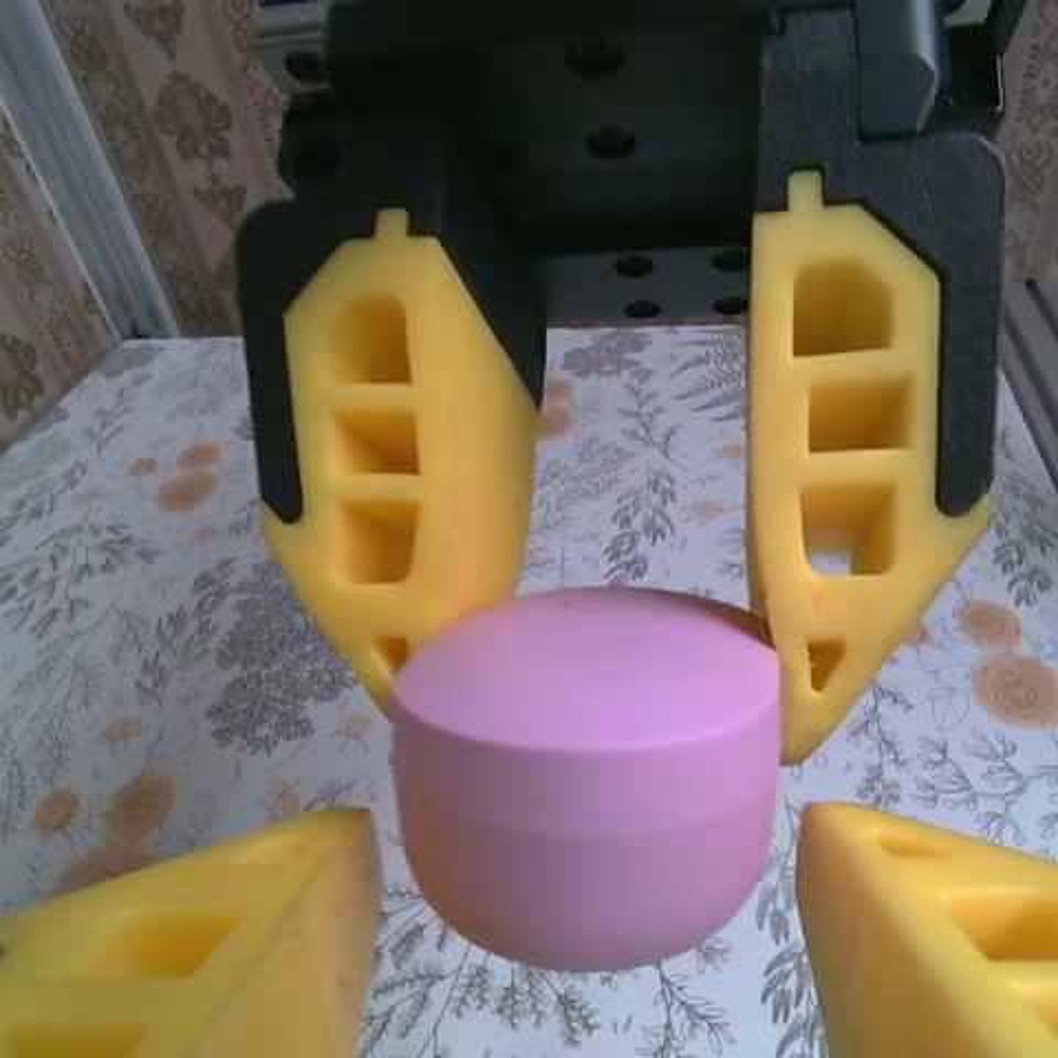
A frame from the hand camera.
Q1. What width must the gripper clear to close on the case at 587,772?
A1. Around 1.4 in, I'd say.

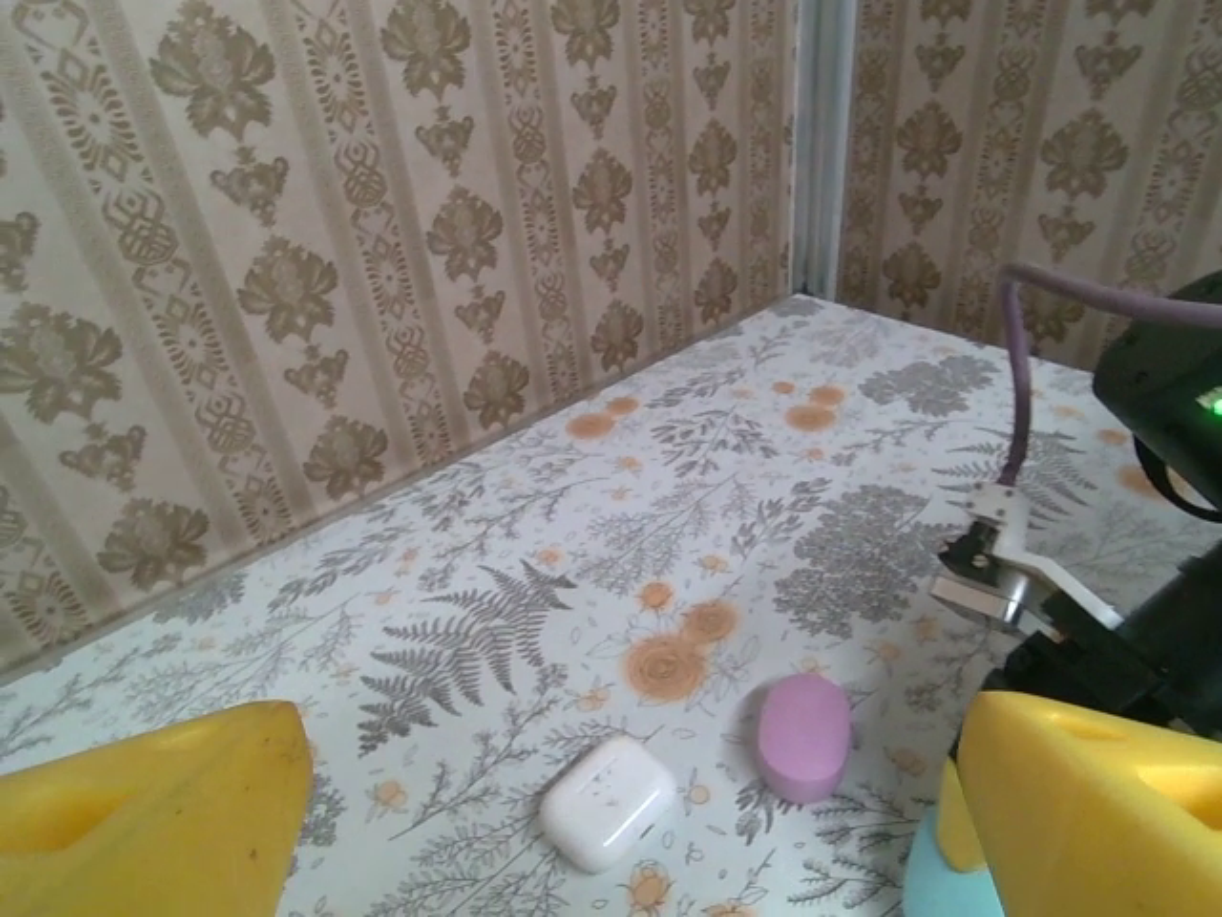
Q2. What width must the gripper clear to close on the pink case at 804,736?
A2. Around 1.7 in, I'd say.

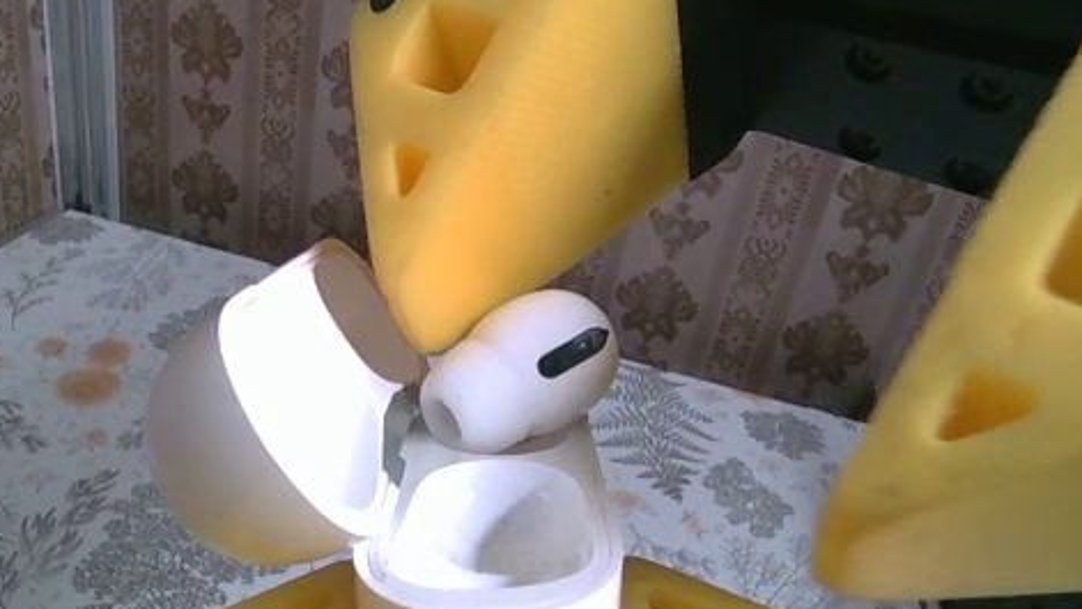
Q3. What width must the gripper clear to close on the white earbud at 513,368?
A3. Around 0.5 in, I'd say.

